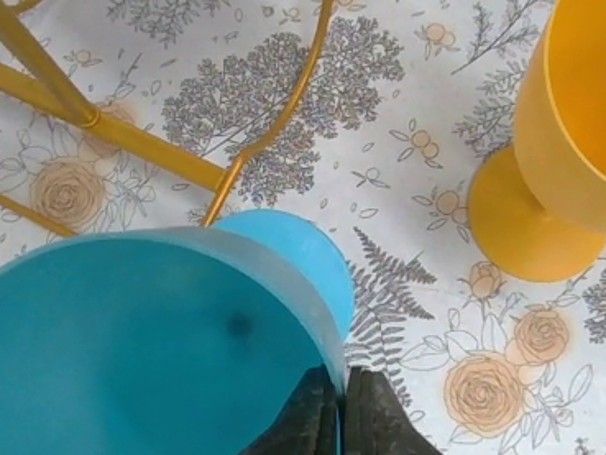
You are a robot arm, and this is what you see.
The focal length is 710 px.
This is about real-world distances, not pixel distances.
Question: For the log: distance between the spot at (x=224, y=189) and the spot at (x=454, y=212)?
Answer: about 11.8 cm

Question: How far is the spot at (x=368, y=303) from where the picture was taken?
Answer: about 35.5 cm

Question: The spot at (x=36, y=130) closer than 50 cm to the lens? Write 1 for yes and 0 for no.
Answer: 1

